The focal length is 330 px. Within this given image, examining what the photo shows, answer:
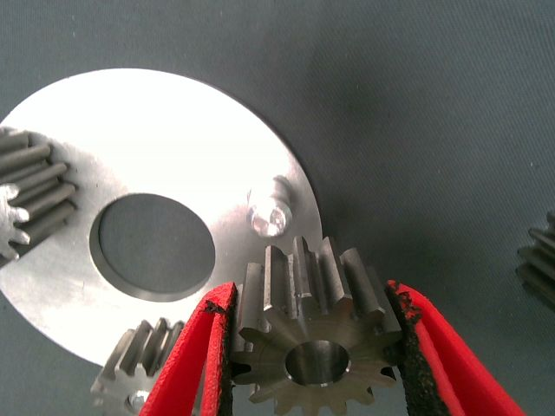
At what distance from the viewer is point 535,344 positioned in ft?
0.567

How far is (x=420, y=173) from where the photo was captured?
137 millimetres

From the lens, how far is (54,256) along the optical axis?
137 millimetres

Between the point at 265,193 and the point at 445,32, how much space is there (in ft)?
0.284

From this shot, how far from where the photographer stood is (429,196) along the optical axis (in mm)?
141

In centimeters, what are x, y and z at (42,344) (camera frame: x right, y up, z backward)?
(-11.9, -7.0, -16.3)

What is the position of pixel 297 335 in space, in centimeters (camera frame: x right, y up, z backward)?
(0.3, -3.0, -7.5)

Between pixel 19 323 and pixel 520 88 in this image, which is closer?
pixel 520 88

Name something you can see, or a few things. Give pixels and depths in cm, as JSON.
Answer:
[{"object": "bare steel pin", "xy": [268, 216], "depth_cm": 10.5}, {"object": "smaller gear", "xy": [314, 334], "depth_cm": 7.5}]

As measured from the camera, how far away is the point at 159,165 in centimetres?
12.4

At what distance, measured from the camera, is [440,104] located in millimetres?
127

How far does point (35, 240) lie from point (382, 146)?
5.07 inches

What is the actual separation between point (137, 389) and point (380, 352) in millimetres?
103

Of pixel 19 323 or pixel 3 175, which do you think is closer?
pixel 3 175

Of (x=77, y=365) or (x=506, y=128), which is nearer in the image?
(x=506, y=128)

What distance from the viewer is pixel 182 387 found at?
0.065 meters

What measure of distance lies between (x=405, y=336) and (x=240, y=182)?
0.258ft

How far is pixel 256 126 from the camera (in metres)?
0.121
